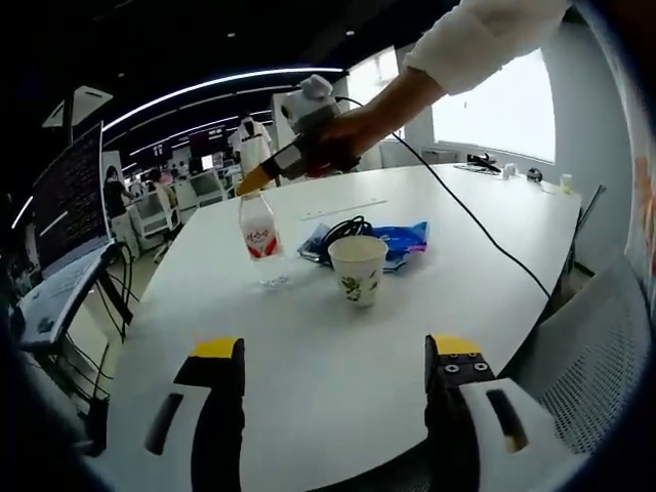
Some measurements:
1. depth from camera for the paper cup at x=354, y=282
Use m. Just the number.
0.261
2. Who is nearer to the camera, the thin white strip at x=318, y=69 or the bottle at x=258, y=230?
bottle
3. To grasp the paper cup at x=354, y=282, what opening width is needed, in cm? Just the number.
6.2
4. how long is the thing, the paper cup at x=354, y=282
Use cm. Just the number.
8.7
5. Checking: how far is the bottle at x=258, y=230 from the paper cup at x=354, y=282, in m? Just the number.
0.146
